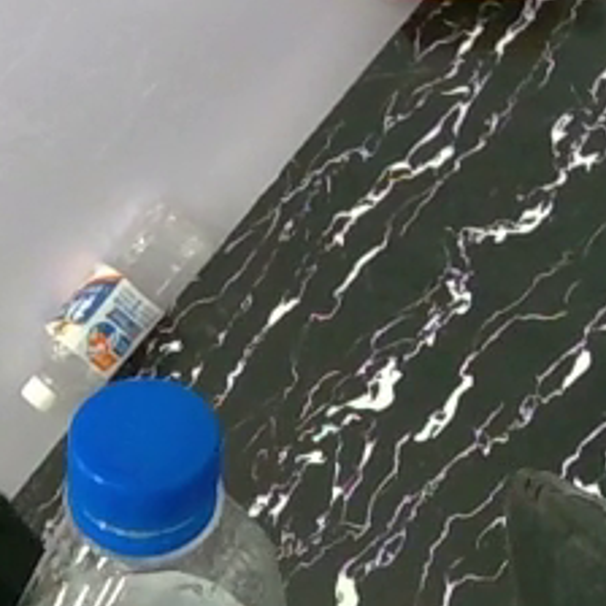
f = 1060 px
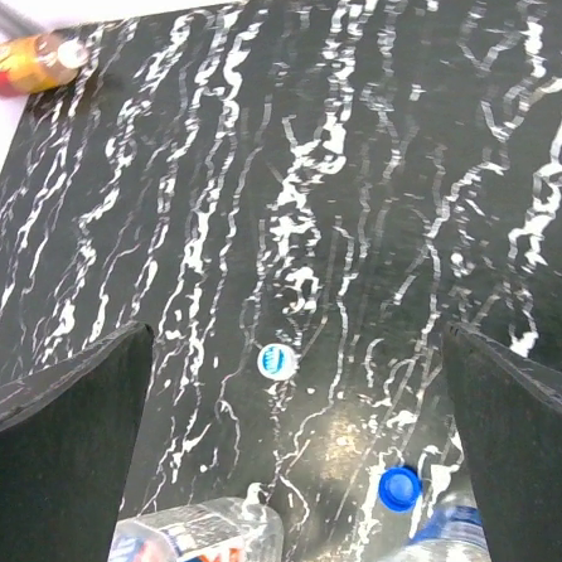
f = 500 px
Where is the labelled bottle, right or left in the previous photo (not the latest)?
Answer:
Left
